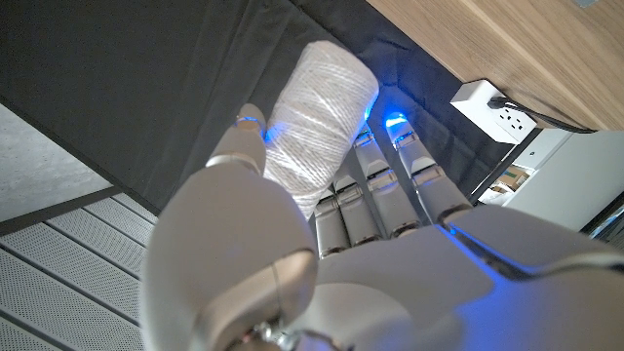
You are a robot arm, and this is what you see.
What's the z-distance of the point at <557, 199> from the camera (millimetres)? 1217 mm.
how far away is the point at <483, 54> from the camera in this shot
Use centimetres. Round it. 36 cm.
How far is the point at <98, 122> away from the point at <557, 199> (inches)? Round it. 85 in.
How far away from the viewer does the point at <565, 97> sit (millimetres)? 326 mm.
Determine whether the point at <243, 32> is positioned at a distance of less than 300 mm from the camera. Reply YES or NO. NO.
